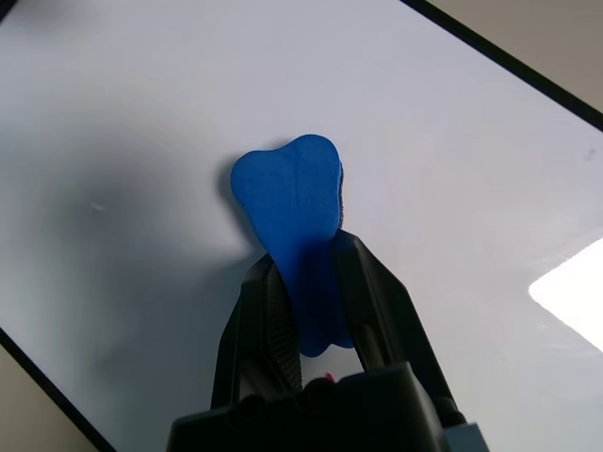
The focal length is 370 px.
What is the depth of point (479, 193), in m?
0.155
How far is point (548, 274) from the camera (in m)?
0.151
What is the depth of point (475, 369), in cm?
15.6
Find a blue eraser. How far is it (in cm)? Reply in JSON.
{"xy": [285, 187], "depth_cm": 13.0}
